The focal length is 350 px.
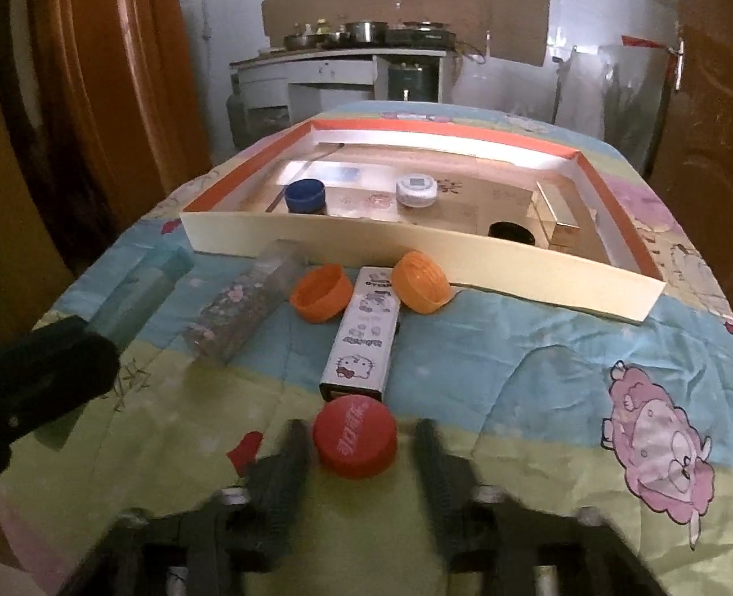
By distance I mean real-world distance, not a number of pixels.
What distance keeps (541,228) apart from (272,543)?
24.4cm

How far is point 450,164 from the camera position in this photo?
309 mm

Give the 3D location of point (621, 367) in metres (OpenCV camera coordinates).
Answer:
(0.128, 0.030, 0.137)

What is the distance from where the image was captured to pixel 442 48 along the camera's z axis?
4.244ft

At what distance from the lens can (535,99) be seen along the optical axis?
1618 mm

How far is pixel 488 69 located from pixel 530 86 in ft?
0.853

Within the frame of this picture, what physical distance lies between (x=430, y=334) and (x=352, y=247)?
6.4 cm

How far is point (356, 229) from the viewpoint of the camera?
0.586ft

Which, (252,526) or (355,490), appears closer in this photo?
(252,526)

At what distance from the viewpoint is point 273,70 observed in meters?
1.585

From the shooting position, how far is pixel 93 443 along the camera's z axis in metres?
0.117

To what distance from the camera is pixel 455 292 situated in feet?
0.581

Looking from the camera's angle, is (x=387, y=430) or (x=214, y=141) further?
(x=214, y=141)

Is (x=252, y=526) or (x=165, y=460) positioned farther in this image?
(x=165, y=460)

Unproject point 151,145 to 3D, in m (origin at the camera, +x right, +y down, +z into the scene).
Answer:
(-0.213, -0.160, 0.277)

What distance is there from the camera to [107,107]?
0.708ft

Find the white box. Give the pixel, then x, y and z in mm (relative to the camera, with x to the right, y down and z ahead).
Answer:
[362, 337], at (-2, 17, 147)

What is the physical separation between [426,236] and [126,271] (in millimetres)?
211

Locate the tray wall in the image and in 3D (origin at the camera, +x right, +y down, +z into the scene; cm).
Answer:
[483,268], at (6.0, -1.6, 17.2)
